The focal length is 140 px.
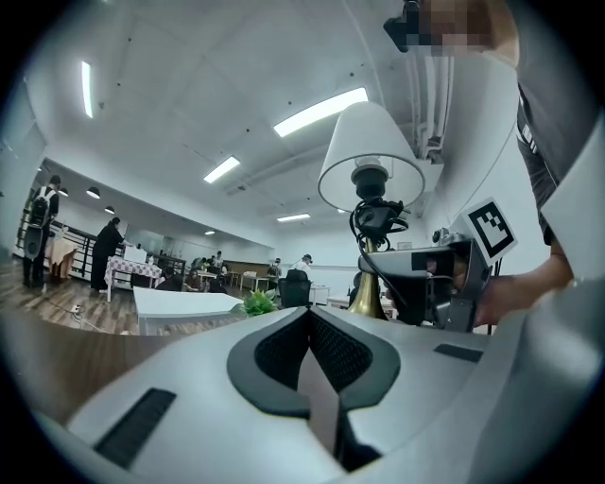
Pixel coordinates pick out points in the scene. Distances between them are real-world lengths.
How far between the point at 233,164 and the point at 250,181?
1455 mm

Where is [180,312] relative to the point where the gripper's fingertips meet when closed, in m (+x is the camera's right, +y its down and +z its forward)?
(-0.705, 0.350, 0.490)

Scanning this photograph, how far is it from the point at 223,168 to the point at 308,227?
3.600 m

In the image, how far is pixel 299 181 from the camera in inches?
139.30

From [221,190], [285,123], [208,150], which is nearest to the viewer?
[285,123]

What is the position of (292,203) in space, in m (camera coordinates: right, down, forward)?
(-0.387, -1.215, 4.566)

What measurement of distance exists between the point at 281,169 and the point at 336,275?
348.2 cm

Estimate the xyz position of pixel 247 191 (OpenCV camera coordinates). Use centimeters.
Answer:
(-171.6, -148.5, 399.0)

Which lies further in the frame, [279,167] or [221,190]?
[221,190]

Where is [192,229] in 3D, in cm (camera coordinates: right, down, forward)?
(-476.4, -49.2, 515.7)

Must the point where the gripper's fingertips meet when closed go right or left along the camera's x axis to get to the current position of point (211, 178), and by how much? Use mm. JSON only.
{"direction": "left", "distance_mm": 1881}

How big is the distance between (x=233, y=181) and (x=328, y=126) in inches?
115.13

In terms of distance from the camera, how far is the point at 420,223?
144.85 inches

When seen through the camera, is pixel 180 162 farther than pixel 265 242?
No

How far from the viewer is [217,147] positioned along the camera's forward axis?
8.423ft

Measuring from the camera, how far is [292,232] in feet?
18.347

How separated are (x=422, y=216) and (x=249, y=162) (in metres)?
5.070

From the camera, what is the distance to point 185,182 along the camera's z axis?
9.672 feet

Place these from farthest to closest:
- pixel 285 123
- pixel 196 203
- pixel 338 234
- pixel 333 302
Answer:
pixel 338 234 > pixel 196 203 > pixel 333 302 > pixel 285 123

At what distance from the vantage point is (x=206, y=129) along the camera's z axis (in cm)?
208.7

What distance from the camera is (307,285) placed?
79.64 inches

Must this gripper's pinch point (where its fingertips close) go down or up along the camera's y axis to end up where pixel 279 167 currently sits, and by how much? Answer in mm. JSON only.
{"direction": "up", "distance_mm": 1764}

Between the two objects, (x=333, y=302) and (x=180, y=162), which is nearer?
(x=333, y=302)

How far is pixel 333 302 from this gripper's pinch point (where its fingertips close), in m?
2.073

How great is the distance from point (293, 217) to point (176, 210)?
3216mm

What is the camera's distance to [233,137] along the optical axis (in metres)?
2.359

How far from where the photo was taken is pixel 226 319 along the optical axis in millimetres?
815
